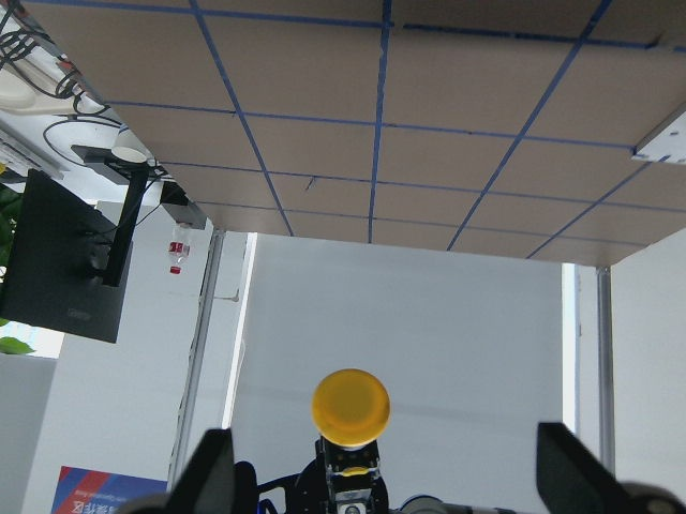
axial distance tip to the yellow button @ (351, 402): 14.6 centimeters.
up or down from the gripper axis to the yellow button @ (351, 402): Down.
